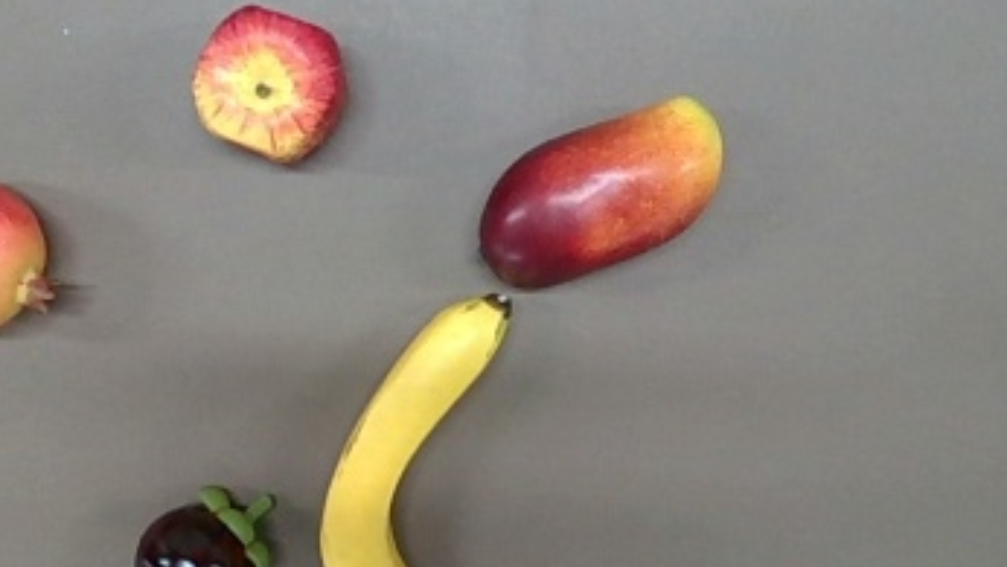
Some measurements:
Q: Would the apple @ x=272, y=74 need to be nudged right or left to be horizontally centred in the image?
A: right
Q: Reply with right or left: which side of the mango-like fruit @ x=621, y=184 is the banana @ x=362, y=559 on in the image?
A: left
Q: Considering the gripper fingers open to 35 mm, is the mango-like fruit @ x=621, y=184 narrow enough to fit between them?
A: no
Q: Considering the gripper fingers open to 30 mm, is the apple @ x=272, y=74 too wide to fit between them?
A: yes
Q: Looking at the frame, which way is the banana @ x=362, y=559 from the mango-like fruit @ x=621, y=184, up or down?
A: down
Q: Compared with the apple @ x=272, y=74, is the mango-like fruit @ x=621, y=184 down or up in the picture?
A: down
